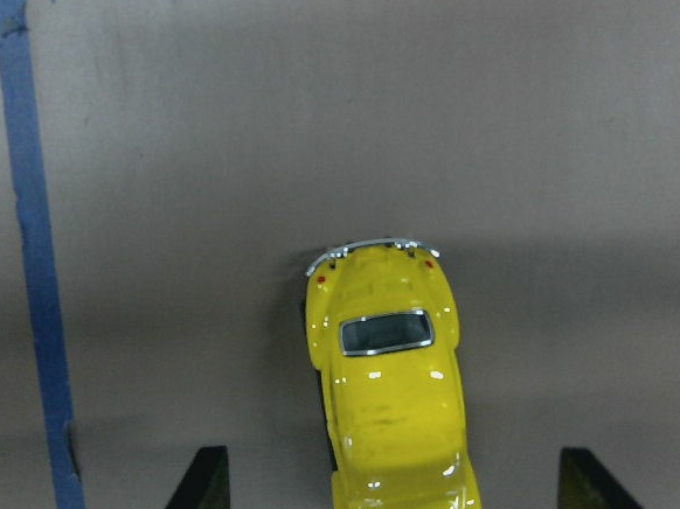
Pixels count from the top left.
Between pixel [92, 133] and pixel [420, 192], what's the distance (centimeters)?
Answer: About 10.5 centimeters.
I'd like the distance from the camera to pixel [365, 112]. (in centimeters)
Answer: About 17.3 centimeters.
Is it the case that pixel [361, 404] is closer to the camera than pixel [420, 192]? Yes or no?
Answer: Yes.
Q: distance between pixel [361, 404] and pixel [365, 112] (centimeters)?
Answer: About 9.0 centimeters.
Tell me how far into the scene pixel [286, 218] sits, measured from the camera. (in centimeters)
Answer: About 17.8 centimeters.
